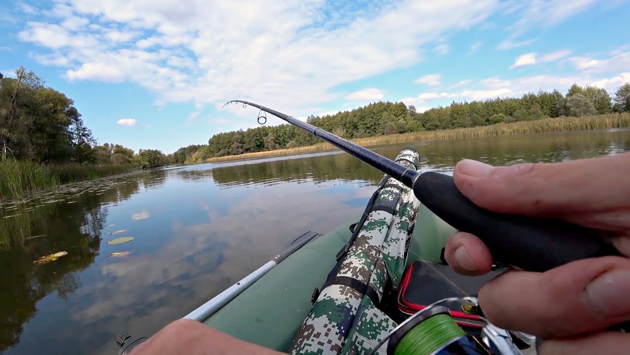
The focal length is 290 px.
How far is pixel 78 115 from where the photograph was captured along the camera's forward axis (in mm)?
28766

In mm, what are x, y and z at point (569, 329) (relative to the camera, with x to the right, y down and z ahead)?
(382, 228, 437)

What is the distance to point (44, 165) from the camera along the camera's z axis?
16.7 m

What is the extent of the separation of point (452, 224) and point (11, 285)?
16.3 feet

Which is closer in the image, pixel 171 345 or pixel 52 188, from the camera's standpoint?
pixel 171 345

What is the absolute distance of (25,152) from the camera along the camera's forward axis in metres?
16.8

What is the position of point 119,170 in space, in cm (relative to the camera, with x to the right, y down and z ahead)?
(-2129, -78, 3170)

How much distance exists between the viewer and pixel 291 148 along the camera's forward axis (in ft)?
149

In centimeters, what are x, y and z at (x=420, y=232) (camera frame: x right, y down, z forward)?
(92, 49, 256)

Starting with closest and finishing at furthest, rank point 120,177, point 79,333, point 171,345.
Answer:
1. point 171,345
2. point 79,333
3. point 120,177

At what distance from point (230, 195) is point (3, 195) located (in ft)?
29.4

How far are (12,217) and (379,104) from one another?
5474cm

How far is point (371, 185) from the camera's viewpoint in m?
7.81

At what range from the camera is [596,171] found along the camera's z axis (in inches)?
17.8

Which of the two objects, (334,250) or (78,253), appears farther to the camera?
(78,253)

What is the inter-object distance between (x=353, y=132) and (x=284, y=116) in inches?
2167

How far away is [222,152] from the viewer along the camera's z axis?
214 feet

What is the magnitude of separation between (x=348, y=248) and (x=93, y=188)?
53.0ft

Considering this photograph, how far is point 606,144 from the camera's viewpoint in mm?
11648

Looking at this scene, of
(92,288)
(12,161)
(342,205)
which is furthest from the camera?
(12,161)

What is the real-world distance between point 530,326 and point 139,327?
3090 millimetres

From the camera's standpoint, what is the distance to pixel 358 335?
4.41 feet

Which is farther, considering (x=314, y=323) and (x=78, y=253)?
(x=78, y=253)
